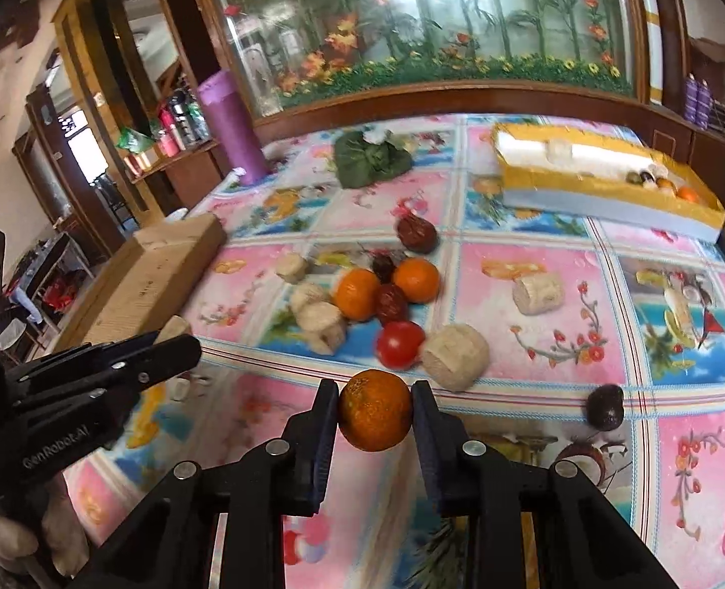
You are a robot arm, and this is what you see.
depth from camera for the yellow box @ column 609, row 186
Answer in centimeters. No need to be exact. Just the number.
21

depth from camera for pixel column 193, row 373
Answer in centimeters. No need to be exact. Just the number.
23

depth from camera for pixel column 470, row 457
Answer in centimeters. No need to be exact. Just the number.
7

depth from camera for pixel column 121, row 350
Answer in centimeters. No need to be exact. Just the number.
13

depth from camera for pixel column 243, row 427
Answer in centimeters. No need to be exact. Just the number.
18

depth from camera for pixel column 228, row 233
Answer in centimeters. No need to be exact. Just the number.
39

